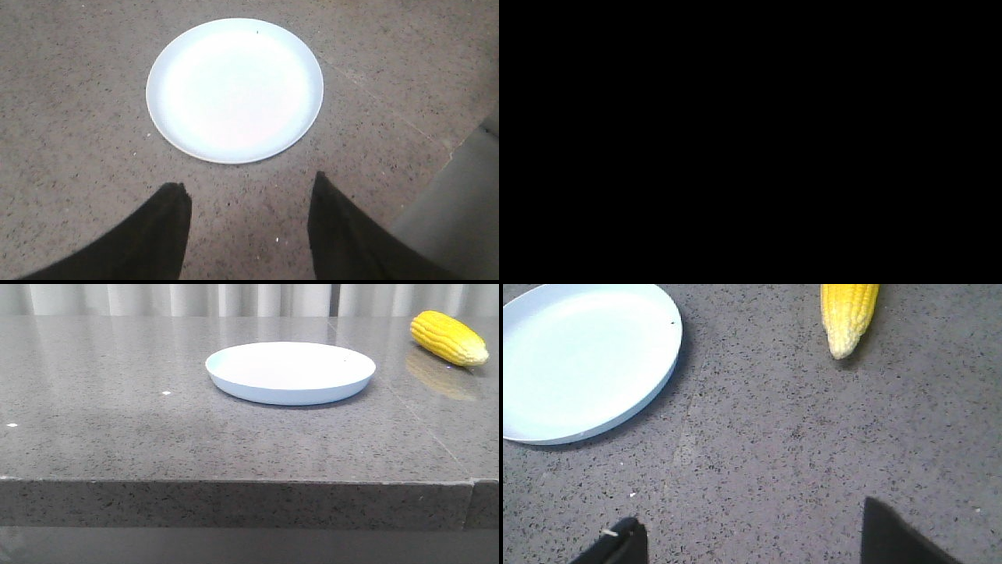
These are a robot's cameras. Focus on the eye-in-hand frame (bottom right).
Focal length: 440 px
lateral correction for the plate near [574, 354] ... left
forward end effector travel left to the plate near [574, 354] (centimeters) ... 27.7
